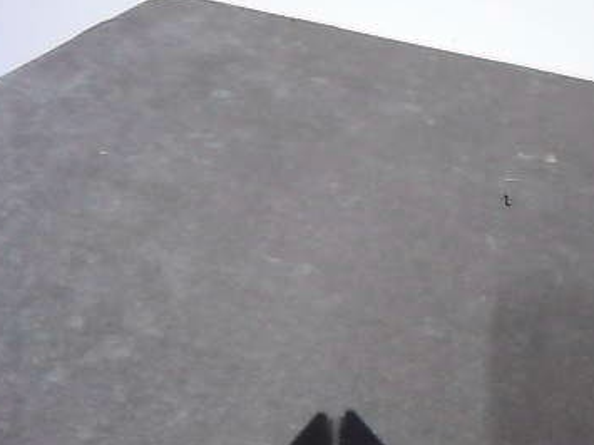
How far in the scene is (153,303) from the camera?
0.347m

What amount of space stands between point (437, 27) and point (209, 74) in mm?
246

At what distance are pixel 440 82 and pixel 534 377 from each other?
1.242ft

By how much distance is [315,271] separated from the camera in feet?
1.264

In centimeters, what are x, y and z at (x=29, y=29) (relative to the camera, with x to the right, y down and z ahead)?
(-27.8, -20.1, 82.4)

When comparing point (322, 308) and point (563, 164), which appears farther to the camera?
point (563, 164)

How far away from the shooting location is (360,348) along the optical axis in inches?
13.27

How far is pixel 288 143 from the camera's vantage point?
1.680ft

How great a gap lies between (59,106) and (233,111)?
11.5cm

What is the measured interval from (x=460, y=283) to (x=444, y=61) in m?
0.375

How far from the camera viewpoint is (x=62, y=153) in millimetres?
459

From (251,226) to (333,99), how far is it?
0.210 m

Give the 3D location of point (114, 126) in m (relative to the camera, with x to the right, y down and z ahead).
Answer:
(-0.117, -0.062, 0.500)

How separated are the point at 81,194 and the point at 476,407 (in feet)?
0.782

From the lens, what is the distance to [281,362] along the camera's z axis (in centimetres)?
32.3

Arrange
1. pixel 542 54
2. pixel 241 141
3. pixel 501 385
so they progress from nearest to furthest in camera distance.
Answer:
1. pixel 501 385
2. pixel 241 141
3. pixel 542 54

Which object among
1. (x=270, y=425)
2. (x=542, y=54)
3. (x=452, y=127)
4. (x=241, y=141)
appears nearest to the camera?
(x=270, y=425)

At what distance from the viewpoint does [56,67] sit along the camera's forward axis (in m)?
0.572

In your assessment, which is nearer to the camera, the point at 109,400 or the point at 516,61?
the point at 109,400

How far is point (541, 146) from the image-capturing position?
56.1 centimetres

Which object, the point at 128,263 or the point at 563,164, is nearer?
the point at 128,263

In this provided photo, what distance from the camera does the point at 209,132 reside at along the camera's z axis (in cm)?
51.0

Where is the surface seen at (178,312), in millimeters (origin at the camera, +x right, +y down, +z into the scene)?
(-53, 40, 344)
